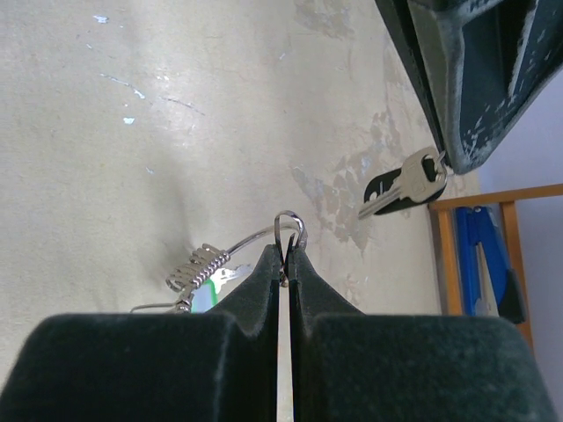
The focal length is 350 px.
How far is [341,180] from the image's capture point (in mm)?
352

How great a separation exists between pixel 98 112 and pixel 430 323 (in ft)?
0.835

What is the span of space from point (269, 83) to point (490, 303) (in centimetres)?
37.3

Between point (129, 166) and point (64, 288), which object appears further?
point (129, 166)

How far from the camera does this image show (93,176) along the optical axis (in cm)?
22.6

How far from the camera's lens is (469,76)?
109 millimetres

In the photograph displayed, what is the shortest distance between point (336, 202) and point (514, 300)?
25.6cm

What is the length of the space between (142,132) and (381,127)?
0.261 meters

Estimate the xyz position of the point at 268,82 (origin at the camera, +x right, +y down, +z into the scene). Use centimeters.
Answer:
(-1.7, -12.1, 31.2)

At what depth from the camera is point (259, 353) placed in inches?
1.93

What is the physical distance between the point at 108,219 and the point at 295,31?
0.806 ft

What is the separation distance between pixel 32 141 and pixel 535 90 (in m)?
0.258

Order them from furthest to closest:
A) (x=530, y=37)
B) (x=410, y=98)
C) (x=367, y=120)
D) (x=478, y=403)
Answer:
(x=410, y=98)
(x=367, y=120)
(x=530, y=37)
(x=478, y=403)

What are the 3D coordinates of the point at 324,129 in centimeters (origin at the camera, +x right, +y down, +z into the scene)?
(3.7, -8.6, 34.4)

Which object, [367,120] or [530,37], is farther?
[367,120]

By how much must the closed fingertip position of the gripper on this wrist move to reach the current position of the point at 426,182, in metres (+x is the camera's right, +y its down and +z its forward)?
(0.065, -0.031, 0.008)

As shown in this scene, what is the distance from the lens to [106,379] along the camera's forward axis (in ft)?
0.101

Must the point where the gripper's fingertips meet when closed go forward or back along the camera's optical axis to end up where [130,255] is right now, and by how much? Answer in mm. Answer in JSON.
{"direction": "forward", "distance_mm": 85}

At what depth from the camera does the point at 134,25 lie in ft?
0.814

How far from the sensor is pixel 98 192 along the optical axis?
0.227m

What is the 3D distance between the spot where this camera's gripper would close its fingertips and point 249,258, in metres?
0.140

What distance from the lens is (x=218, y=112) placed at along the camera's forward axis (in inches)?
11.04

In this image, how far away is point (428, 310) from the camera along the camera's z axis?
1.359 feet

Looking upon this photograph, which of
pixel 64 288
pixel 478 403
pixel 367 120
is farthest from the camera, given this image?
pixel 367 120

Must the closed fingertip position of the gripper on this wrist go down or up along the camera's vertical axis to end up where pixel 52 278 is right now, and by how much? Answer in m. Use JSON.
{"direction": "down", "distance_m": 0.022}

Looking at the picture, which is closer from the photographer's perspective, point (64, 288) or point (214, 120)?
point (64, 288)

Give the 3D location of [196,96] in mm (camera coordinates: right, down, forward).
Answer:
(-71, -94, 271)
